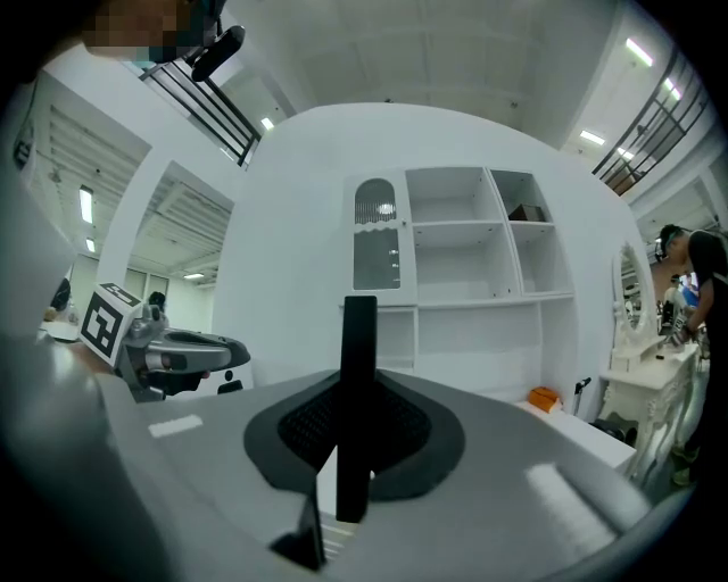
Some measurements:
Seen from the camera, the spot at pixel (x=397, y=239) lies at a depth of 68.0 centimeters.
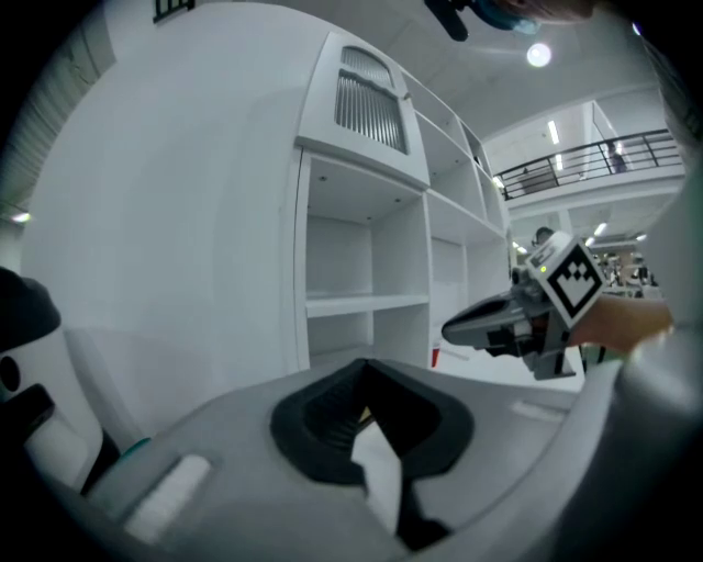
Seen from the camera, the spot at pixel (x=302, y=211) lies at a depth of 22.8 centimeters.
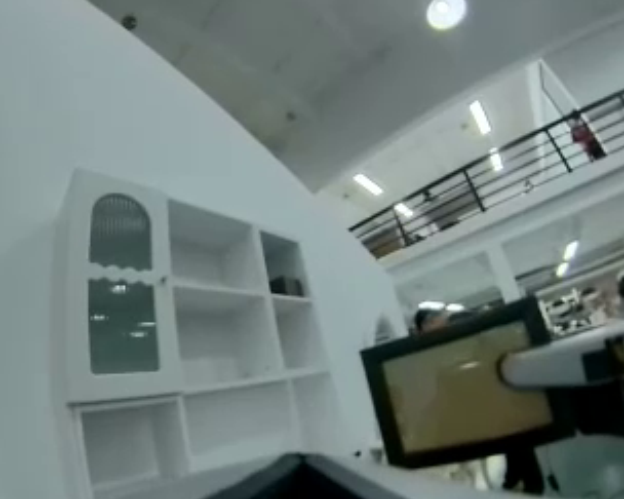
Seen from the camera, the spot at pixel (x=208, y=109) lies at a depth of 192.2 centimeters.
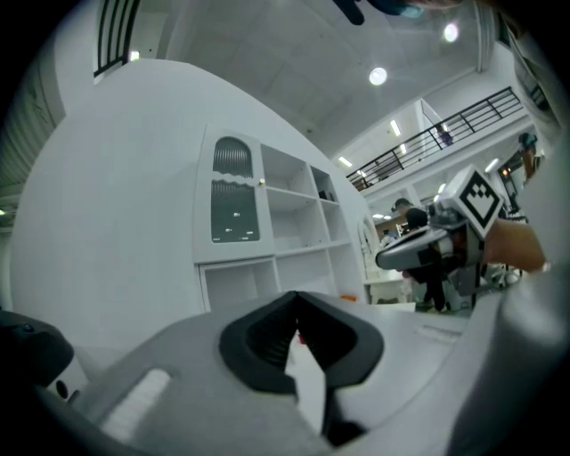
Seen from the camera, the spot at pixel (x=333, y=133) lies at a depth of 439.5 centimeters.
